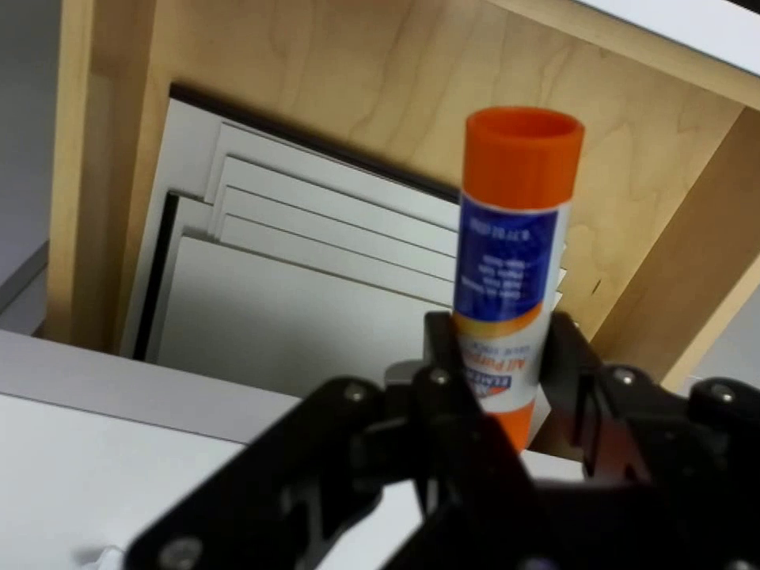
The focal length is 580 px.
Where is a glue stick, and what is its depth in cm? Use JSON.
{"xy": [524, 141], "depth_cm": 12.6}
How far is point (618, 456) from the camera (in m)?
0.106
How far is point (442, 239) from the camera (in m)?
0.374
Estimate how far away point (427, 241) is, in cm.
37.3
